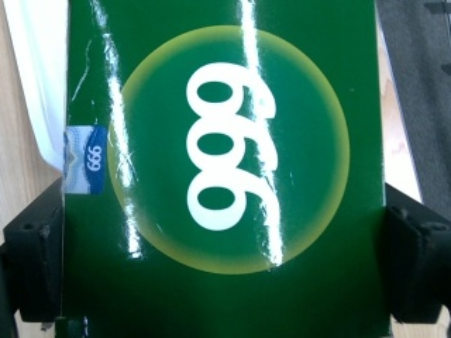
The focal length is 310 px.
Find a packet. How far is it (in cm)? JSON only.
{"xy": [224, 179], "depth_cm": 7.4}
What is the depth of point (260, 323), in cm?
7.3
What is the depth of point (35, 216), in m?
0.069
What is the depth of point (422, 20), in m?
1.185
